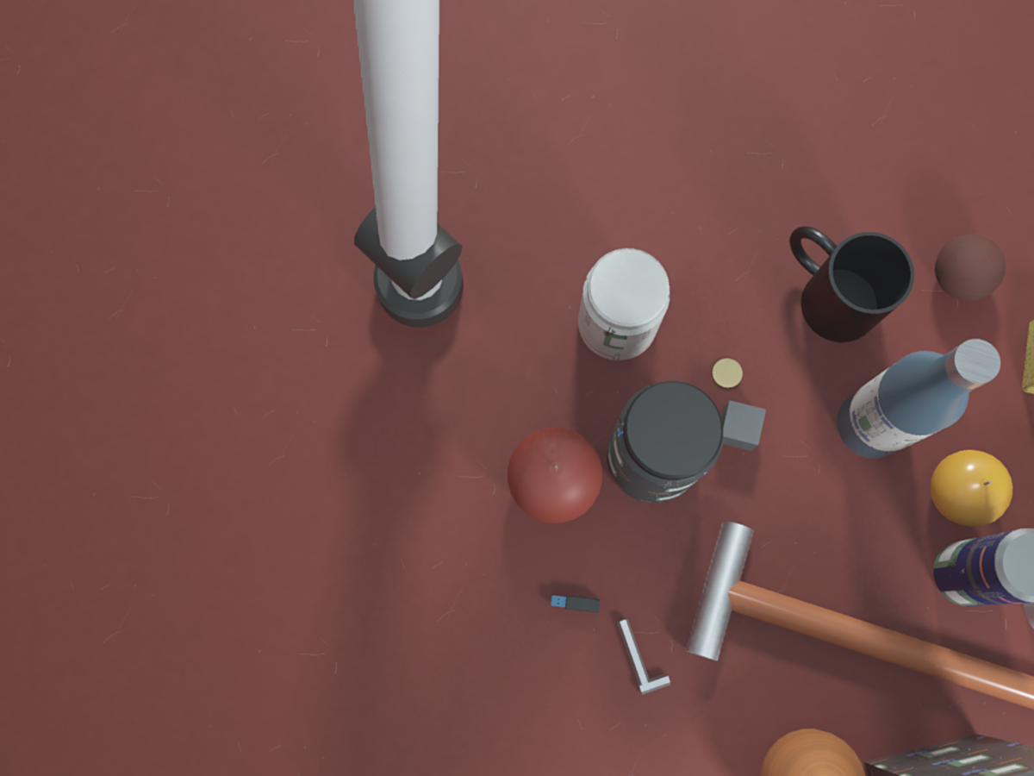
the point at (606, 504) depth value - 95.7 cm
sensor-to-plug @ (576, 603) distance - 92.7 cm
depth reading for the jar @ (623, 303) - 88.0 cm
